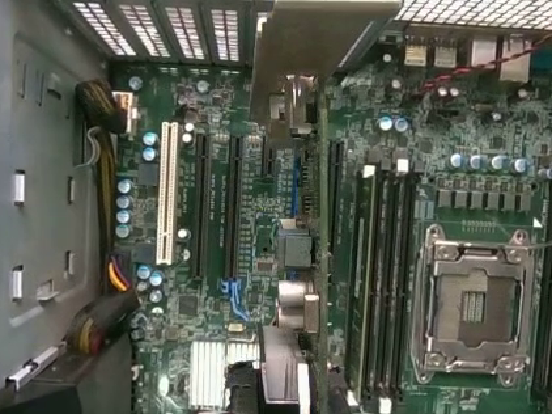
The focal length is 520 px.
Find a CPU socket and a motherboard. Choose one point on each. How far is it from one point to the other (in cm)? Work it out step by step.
CPU socket: at (472, 309), depth ≈ 32.7 cm
Motherboard: at (467, 181), depth ≈ 32.4 cm
Offset in the image plane ≈ 8.2 cm
Depth offset = 32.7 - 32.4 = 0.3 cm
Total distance = √(offset in the image plane² + depth offset²) = √(8.2² + 0.3²) = 8.2 cm
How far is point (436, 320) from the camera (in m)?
0.327
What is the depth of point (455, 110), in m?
0.312
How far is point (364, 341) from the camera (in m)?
0.325
